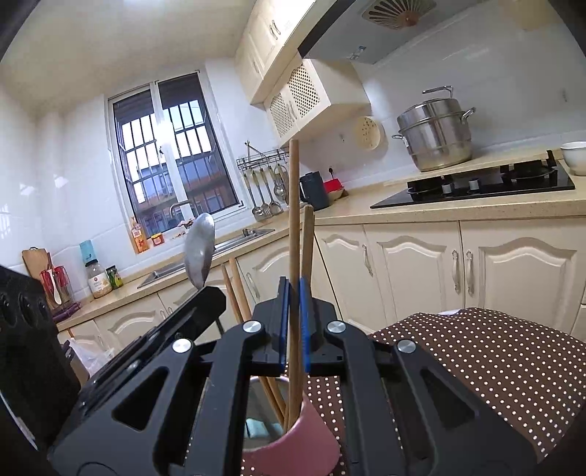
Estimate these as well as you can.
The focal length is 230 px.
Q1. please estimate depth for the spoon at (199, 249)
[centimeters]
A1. The spoon at (199, 249) sits about 12.0 cm away.

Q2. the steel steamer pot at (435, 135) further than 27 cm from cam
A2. Yes

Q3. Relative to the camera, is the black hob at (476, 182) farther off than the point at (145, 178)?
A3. No

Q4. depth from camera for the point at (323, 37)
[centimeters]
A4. Looks like 68.1 cm.

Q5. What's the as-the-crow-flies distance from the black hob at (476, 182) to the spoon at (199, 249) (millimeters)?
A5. 686 mm

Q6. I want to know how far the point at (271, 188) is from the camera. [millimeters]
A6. It's about 1725 mm away.

